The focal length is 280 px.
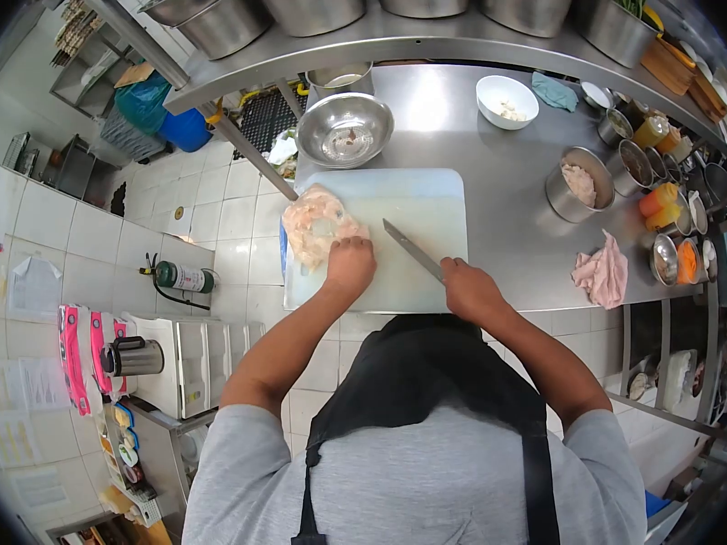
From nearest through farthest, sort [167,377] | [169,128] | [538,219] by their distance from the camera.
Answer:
1. [538,219]
2. [167,377]
3. [169,128]

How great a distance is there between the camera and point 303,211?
630mm

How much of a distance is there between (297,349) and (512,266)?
0.508 metres

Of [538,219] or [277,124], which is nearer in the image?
[538,219]

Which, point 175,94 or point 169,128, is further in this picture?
point 169,128

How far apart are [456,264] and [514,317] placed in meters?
0.143

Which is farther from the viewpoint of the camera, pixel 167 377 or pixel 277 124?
pixel 277 124

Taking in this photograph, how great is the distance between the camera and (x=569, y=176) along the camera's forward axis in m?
0.537

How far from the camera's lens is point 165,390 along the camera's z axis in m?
0.821

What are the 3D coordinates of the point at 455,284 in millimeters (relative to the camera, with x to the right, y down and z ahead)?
(151, 20, 442)

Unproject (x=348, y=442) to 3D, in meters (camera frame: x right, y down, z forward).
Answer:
(-0.013, 0.158, 0.225)

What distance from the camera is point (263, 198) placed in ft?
5.492

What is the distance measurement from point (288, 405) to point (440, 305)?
1268 millimetres

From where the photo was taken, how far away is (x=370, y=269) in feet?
1.748

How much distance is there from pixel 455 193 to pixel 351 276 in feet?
1.041

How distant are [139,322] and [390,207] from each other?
1080 mm

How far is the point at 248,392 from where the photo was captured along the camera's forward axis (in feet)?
1.052

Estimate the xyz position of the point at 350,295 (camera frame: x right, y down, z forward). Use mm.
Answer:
(-23, 42, 506)

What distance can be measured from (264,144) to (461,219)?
167.7 centimetres

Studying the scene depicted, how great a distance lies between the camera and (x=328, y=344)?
163.6cm

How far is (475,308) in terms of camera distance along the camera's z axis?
0.411 metres

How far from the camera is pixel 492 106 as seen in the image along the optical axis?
2.060 ft

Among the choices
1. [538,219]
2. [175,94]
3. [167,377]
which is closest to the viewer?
[175,94]
